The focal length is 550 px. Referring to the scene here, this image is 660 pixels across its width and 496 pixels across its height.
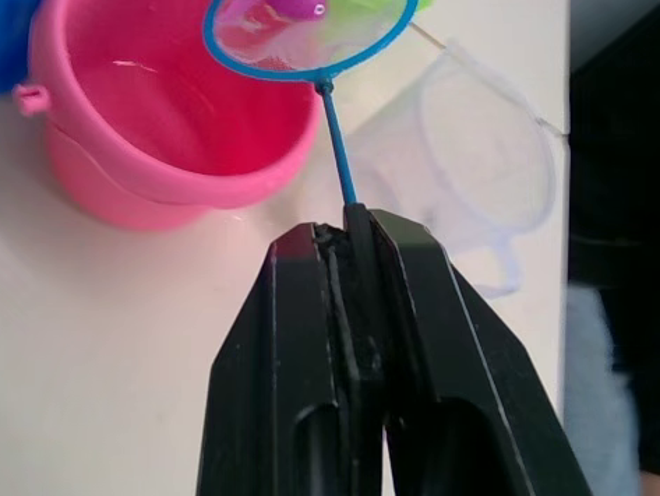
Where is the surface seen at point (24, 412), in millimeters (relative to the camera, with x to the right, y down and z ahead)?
(-128, 69, 225)

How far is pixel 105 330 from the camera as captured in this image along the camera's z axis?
9.98 inches

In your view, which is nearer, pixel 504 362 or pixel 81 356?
pixel 504 362

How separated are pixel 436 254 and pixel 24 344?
0.726 ft

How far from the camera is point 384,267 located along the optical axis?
74 mm

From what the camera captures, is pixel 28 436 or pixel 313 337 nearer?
pixel 313 337

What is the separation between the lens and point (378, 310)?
0.070 metres

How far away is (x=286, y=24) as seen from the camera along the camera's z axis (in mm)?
200

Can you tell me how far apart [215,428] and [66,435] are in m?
0.207

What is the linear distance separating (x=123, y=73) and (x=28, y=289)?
0.118 metres

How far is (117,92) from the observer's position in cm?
27.1

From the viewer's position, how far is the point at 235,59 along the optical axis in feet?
0.666

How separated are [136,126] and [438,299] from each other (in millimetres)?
245

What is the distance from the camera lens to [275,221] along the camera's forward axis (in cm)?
31.4

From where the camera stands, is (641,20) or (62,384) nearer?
(62,384)

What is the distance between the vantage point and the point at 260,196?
22.2 centimetres

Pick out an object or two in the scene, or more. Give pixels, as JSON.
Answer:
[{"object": "net", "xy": [311, 4]}]

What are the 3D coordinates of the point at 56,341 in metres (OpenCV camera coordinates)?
(-0.123, 0.042, 0.240)
